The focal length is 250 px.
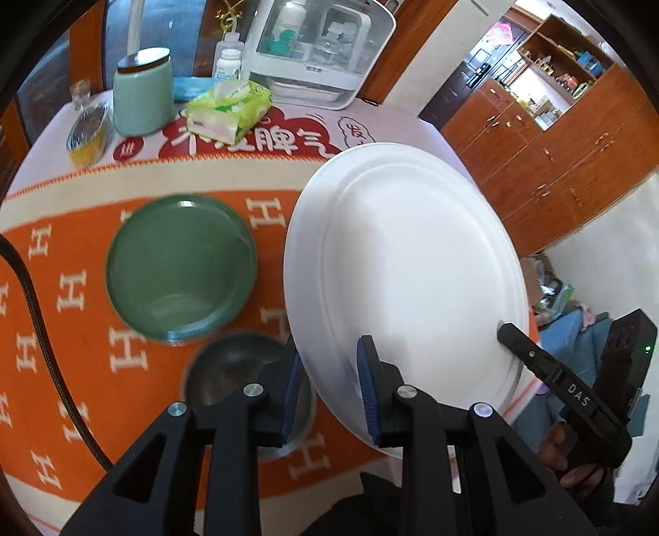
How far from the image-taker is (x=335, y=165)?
0.144 metres

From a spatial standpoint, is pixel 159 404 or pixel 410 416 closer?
pixel 410 416

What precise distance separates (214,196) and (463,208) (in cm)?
31.5

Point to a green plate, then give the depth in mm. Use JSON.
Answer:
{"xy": [181, 268], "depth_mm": 267}

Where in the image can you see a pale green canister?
(142, 97)

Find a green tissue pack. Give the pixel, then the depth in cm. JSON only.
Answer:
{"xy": [229, 111], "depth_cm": 32.7}

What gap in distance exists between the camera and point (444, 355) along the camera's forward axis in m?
0.159

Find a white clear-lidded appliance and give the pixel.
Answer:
(321, 50)

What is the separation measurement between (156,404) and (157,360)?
0.050 m

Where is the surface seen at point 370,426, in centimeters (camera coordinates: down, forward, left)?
(4.7, 7.1, -1.4)

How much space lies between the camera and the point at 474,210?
19.0 cm

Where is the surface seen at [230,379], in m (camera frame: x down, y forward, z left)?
(0.093, 0.211, 0.090)

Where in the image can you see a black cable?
[37,322]

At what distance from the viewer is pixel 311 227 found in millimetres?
132

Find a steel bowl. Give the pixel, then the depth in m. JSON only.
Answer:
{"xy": [231, 371], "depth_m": 0.214}

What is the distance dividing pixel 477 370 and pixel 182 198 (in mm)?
382

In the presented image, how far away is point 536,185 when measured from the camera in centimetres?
125.0

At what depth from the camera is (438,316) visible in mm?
166

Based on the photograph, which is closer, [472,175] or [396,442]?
[396,442]

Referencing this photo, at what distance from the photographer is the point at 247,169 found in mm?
367

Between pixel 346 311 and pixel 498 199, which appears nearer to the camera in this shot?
pixel 346 311

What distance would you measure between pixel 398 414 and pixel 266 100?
510 mm

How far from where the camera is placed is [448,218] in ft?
0.609
